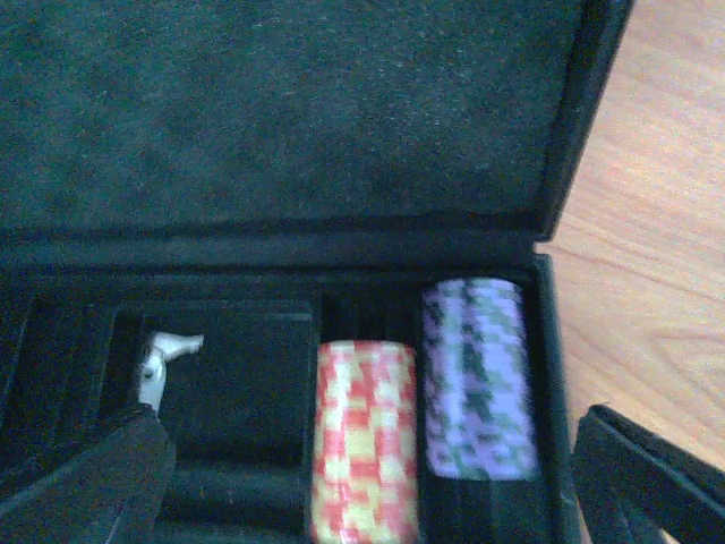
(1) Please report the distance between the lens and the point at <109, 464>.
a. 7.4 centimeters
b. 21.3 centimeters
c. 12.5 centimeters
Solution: a
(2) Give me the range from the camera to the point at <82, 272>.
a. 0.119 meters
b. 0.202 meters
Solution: b
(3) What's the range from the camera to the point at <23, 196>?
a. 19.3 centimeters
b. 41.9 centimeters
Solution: a
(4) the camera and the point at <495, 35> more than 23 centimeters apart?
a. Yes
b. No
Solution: b
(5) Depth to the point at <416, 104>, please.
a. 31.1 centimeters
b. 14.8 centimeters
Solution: b
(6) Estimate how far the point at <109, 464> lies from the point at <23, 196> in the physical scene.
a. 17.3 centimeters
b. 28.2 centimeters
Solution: a
